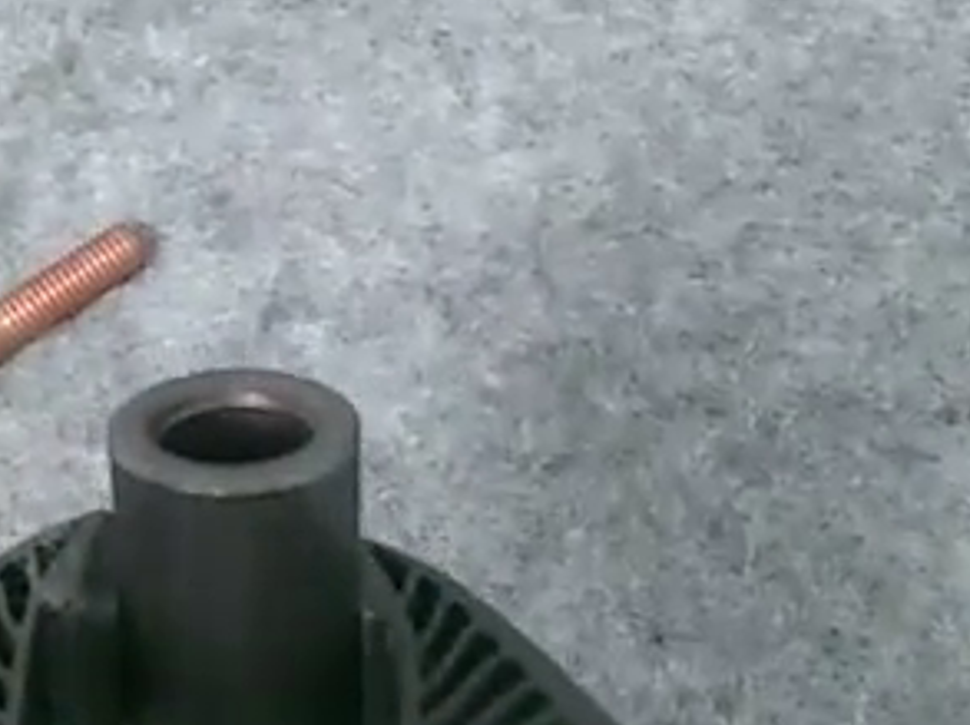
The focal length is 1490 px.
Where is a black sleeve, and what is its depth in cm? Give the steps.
Pixel: (230, 521)
Edge pixels: (124, 619), (359, 619)
Size in the image = 359 - 124 = 235 px
Real size ≈ 1.9 cm
Distance from the camera = focal length · real size / size in the image = 1490 · 1.9 / 235 = 12.0 cm
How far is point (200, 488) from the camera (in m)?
0.11
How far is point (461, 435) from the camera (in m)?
0.24
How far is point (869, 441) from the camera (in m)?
0.23
